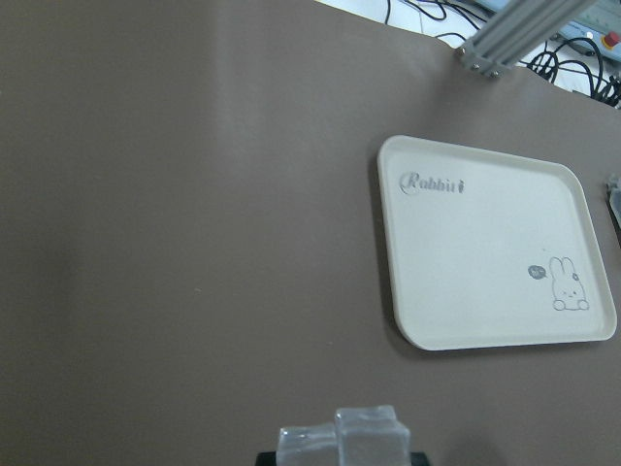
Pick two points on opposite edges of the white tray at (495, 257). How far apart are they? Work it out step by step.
Actual span ≈ 22.2 cm
Edge pixels: (491, 151), (503, 344)
Span in pixels = √((503 − 491)² + (344 − 151)²) = 193 px
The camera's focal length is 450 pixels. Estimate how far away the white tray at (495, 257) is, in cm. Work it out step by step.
Depth = focal length × actual span ÷ span in pixels = 450 × 22.2 ÷ 193 = 51.8 cm
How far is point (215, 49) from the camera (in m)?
0.426
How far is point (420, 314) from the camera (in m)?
0.426
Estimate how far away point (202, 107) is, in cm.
40.1
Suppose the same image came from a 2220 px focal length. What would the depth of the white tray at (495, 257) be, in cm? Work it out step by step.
Depth = focal length × actual span ÷ span in pixels = 2220 × 22.2 ÷ 193 = 255.4 cm
